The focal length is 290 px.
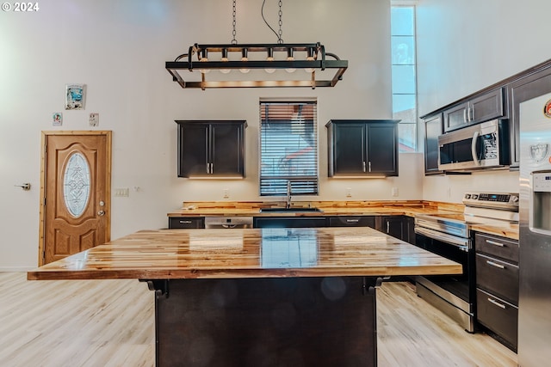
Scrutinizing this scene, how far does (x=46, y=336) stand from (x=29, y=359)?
1.12 ft

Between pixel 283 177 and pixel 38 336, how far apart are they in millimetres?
3129

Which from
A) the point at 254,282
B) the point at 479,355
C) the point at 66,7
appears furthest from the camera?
the point at 66,7

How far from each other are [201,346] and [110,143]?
3.69 meters

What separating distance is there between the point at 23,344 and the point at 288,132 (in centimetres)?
363

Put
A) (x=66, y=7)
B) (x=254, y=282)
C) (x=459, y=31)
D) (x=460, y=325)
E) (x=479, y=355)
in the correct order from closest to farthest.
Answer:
(x=254, y=282) → (x=479, y=355) → (x=460, y=325) → (x=459, y=31) → (x=66, y=7)

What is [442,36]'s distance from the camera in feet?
12.5

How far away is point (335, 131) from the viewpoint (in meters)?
3.89

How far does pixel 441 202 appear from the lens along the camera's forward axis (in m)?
3.87

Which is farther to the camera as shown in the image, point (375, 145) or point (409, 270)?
point (375, 145)

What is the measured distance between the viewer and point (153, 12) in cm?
434

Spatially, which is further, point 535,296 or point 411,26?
point 411,26

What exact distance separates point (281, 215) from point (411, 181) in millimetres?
2153

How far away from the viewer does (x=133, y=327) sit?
256 centimetres

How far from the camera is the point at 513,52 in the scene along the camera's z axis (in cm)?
270

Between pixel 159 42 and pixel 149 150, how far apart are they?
165 centimetres

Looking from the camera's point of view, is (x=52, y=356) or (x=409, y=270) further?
(x=52, y=356)

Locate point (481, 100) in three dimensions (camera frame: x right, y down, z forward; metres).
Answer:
(1.94, -0.78, 2.70)

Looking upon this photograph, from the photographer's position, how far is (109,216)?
14.0 feet

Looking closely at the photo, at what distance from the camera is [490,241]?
230 centimetres

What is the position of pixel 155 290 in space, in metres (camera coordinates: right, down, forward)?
(-0.63, 0.56, 1.50)

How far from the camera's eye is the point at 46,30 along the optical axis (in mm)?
4328

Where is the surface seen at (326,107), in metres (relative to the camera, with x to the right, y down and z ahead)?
(0.77, -1.14, 4.30)
